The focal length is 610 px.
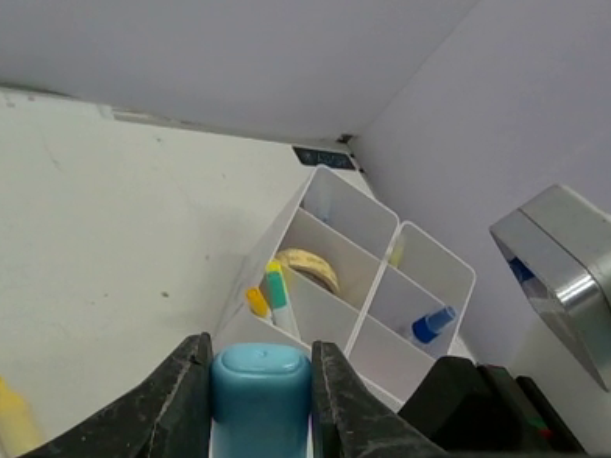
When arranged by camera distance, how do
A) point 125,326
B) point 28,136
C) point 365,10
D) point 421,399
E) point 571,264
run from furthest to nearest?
point 365,10
point 28,136
point 125,326
point 421,399
point 571,264

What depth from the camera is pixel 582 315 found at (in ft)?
0.465

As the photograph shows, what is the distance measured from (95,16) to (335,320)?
36.9 cm

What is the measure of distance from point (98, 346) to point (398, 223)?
0.289m

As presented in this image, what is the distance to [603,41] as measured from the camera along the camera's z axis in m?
0.718

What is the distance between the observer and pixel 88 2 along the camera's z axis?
582mm

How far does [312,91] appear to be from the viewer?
2.724 feet

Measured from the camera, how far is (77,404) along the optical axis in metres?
0.428

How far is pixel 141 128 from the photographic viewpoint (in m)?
0.667

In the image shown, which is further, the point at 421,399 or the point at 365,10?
the point at 365,10

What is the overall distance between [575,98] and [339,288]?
396mm

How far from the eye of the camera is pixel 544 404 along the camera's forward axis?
17.7cm

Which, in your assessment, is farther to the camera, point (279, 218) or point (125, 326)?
point (279, 218)

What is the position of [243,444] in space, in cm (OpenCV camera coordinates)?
(-1.4, 5.0, 13.8)

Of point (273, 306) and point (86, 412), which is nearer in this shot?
point (86, 412)

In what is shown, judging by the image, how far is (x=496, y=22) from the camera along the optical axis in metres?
0.811

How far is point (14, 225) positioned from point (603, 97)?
24.92 inches

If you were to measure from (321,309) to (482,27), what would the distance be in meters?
0.491

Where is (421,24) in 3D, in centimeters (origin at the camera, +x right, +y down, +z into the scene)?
(14.9, -26.2, 81.7)

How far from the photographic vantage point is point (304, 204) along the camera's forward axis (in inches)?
22.01

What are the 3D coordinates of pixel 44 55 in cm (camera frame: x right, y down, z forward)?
(-25.6, -17.0, 60.7)

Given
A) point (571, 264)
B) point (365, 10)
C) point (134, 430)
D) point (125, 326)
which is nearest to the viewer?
point (134, 430)

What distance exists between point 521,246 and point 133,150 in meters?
0.539
